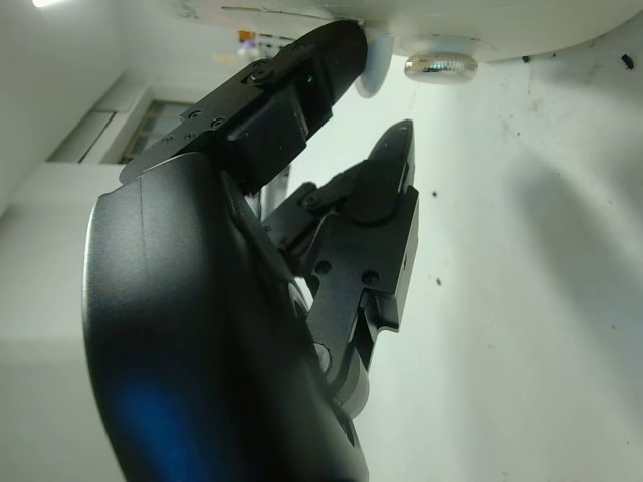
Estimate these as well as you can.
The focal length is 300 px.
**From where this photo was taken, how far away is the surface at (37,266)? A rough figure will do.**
206 cm

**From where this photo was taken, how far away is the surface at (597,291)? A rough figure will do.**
11 cm

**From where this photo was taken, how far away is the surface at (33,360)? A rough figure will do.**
170 cm

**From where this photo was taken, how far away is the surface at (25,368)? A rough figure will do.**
168 cm

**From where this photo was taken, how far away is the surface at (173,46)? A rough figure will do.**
304 cm

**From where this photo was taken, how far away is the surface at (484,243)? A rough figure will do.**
15 cm

